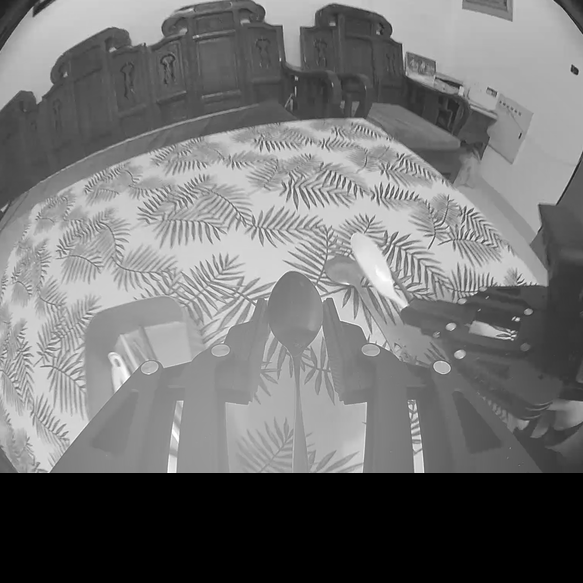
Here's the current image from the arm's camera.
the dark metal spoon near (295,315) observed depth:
11.7 cm
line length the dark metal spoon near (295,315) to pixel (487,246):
39.8 cm
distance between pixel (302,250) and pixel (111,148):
116.2 cm
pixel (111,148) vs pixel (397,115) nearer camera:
pixel (111,148)
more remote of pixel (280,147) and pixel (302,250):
pixel (280,147)
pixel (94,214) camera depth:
36.0 cm
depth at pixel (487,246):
31.4 cm
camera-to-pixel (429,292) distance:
26.0 cm
